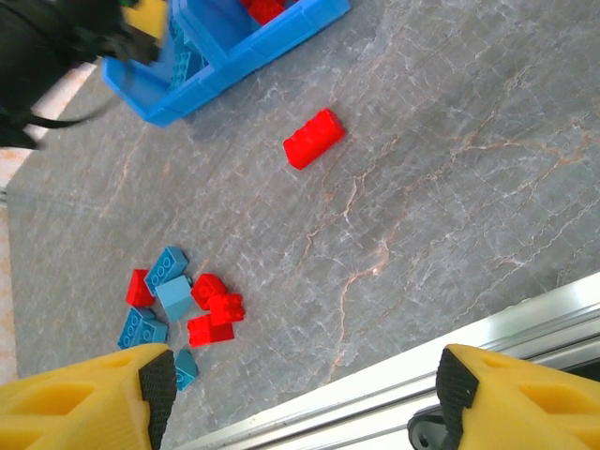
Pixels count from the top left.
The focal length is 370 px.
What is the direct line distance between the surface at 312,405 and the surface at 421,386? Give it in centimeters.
11.2cm
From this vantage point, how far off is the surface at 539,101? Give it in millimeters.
289mm
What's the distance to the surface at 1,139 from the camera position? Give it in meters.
0.220m
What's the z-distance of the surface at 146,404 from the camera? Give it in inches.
3.1in
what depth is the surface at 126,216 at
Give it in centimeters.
58.7cm
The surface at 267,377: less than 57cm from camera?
Yes
